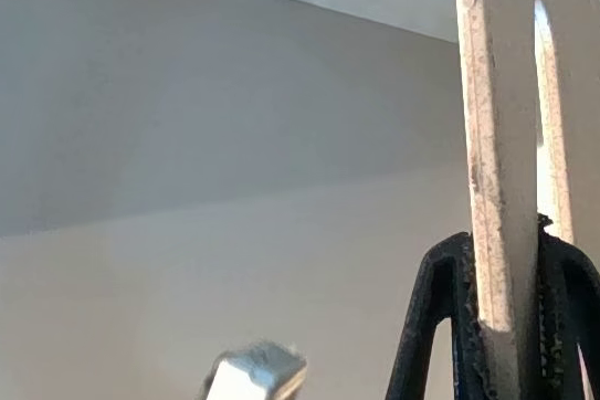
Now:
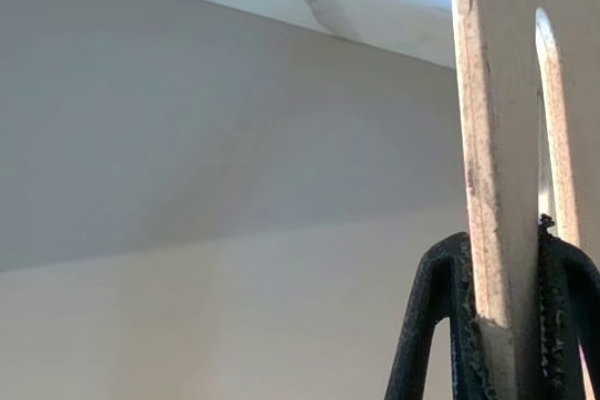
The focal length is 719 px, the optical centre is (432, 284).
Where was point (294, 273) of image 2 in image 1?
[245, 244]
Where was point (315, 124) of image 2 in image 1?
[263, 89]
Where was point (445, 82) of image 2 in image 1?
[399, 44]
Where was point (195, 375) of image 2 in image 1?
[142, 351]
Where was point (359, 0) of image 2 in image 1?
out of view
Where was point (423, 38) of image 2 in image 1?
out of view
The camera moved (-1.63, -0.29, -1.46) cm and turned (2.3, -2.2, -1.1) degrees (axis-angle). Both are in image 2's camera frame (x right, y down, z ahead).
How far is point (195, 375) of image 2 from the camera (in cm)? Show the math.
In image 1: (142, 351)
Lens distortion: small
With the camera's turn undone = (142, 351) rotated by (-2.3, 2.2, 1.1) degrees = (171, 374)
Disparity in x = 171 - 195 = -24 px
Pixels from centre = 171 - 432 = -261 px
Depth = (focal length × move right - pixels from centre × move ahead) / disparity = (719 × (-1.63) - (-261) × (-1.46)) / (-24) = (-1171.97 - 381.06) / (-24) = -1553.03 / (-24) = 64.7 cm
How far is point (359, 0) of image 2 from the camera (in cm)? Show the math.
In image 1: out of view, so can't triangulate
Estimated depth ≈ 69.1 cm
